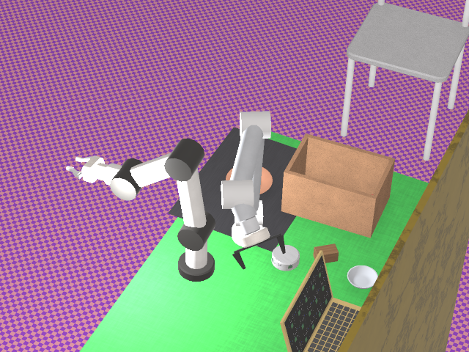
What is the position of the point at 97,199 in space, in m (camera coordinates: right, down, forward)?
(-0.570, 0.096, 5.478)

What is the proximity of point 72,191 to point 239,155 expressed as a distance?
2.034 meters

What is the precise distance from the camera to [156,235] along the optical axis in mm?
5333

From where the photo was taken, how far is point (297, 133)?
5811 mm

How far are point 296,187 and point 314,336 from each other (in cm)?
52.5

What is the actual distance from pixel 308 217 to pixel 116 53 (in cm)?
229.7

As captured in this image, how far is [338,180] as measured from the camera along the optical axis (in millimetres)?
4275

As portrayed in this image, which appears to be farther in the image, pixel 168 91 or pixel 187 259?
pixel 168 91

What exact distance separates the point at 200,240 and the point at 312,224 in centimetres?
46.9

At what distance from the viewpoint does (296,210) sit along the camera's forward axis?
416.6 centimetres

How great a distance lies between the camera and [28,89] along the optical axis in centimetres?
599.2

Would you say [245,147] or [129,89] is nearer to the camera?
[245,147]

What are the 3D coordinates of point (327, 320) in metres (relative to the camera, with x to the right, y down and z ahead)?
(0.274, 0.424, 3.848)

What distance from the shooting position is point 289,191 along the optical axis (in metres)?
4.126

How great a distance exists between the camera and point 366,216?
13.339 feet

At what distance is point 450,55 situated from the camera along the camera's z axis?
18.041ft
